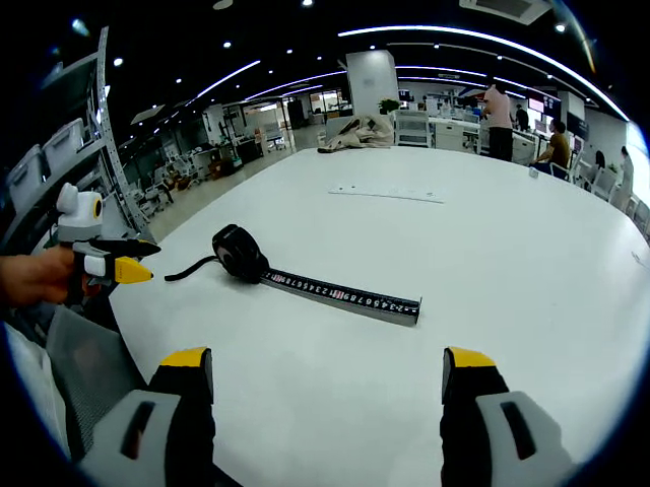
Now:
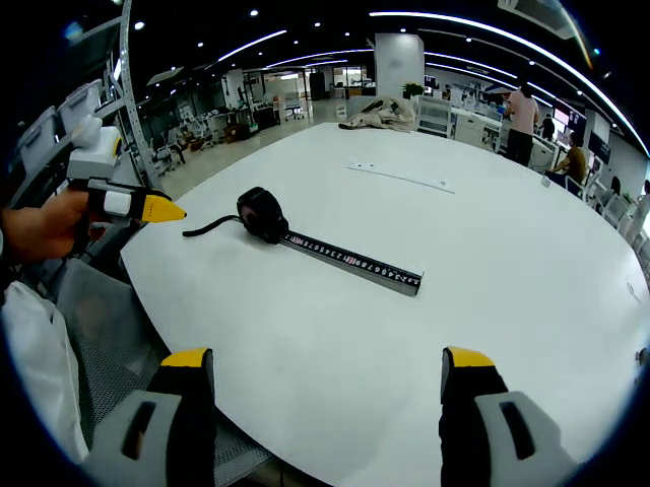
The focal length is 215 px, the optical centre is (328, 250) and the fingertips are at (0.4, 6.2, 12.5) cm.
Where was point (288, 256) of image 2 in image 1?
[271, 296]
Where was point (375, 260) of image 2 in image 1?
[365, 291]
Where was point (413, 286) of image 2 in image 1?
[411, 315]
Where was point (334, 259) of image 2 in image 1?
[320, 295]
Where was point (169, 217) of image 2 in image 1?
[136, 279]
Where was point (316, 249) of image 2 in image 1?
[299, 285]
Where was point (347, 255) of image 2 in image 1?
[334, 289]
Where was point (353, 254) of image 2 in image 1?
[340, 287]
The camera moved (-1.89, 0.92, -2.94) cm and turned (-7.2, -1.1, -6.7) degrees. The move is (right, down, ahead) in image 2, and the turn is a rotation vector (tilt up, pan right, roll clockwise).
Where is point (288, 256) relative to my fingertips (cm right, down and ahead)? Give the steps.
Same point in image 1: (271, 296)
Lens distortion: too large to triangulate
Depth ≈ 33.6 cm
Right of the camera = (x - centre x) · depth / focal length = (288 - 328) · 33.6 / 215 = -6.3 cm
Down from the camera = (y - centre y) · depth / focal length = (256 - 250) · 33.6 / 215 = 0.9 cm
Offset = (right, down, depth) - fingertips = (-6.3, 0.9, 33.6) - (0.4, 6.2, 12.5) = (-6.7, -5.3, 21.1) cm
Is that point where the fingertips would close? no
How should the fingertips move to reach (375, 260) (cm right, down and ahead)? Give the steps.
Same point in image 1: (365, 291)
Lens distortion: too large to triangulate
Depth ≈ 29.7 cm
Right of the camera = (x - centre x) · depth / focal length = (375 - 328) · 29.7 / 215 = 6.5 cm
Down from the camera = (y - centre y) · depth / focal length = (260 - 250) · 29.7 / 215 = 1.4 cm
Offset = (right, down, depth) - fingertips = (6.5, 1.4, 29.7) - (0.4, 6.2, 12.5) = (6.1, -4.8, 17.2) cm
Is that point where the fingertips would close? no
